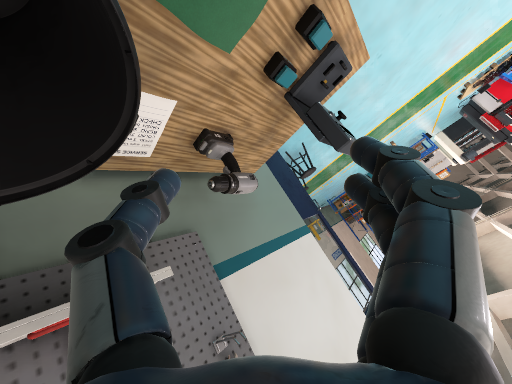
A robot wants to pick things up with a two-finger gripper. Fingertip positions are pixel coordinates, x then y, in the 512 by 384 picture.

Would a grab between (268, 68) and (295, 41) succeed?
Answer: No

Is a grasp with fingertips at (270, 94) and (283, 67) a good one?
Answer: No

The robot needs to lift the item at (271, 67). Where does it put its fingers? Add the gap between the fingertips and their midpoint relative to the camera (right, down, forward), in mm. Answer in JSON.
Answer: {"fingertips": [[272, 84], [293, 55]], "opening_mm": 88, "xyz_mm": [72, -333, 587]}

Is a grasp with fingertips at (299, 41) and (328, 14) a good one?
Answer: Yes

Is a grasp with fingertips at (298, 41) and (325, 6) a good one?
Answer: Yes

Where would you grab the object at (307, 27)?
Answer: [[302, 45], [328, 13]]

